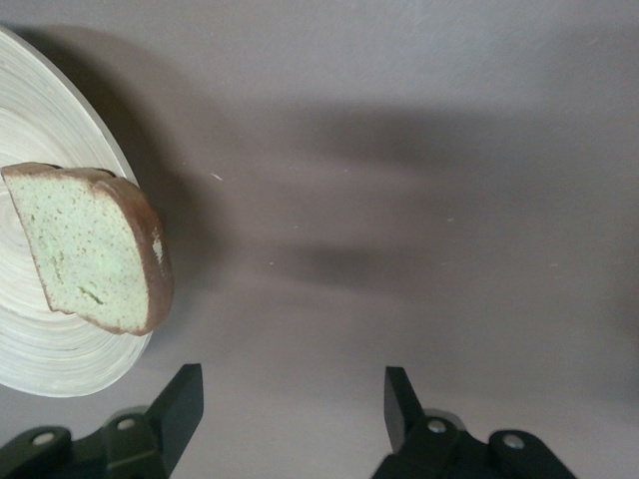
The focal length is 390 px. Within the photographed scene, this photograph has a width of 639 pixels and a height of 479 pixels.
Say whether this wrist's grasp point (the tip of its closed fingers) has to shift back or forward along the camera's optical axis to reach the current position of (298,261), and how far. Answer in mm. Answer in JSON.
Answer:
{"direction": "forward", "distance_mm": 139}

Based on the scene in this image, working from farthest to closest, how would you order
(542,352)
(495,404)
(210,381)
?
(210,381) > (495,404) > (542,352)

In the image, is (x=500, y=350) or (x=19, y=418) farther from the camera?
(x=19, y=418)

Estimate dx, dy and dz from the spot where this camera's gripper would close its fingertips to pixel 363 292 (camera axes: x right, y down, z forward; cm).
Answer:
(4.3, -1.9, 13.9)

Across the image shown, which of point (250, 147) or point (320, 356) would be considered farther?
point (320, 356)

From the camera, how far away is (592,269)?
0.264 m

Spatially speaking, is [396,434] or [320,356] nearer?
[396,434]

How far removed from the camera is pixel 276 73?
9.96 inches

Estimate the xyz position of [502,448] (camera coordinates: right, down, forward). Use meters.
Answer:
(0.047, 0.054, 0.099)

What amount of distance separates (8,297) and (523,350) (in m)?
0.467

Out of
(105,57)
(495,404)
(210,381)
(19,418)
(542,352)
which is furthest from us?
(19,418)

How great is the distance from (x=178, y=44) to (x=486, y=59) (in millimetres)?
198

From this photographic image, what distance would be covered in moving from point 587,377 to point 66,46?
458mm

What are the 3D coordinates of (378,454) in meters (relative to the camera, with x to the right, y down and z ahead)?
(0.054, 0.203, 0.365)

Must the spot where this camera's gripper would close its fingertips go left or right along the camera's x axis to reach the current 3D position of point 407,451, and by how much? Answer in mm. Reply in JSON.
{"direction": "right", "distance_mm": 33}

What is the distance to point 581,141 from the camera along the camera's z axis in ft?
0.772

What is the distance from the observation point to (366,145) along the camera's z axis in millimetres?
260

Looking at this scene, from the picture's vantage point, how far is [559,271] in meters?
0.268

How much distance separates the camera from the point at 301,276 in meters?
0.307

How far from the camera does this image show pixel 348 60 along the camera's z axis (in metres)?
0.242

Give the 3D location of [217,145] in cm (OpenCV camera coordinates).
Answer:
(-7.6, -6.9, 27.9)

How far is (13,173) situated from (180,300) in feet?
0.519

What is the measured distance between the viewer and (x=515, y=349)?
29.7 cm

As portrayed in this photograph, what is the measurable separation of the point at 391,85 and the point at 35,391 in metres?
0.425

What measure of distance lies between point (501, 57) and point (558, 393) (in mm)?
257

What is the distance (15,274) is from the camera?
1.176 feet

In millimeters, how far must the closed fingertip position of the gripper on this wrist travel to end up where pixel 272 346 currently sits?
182
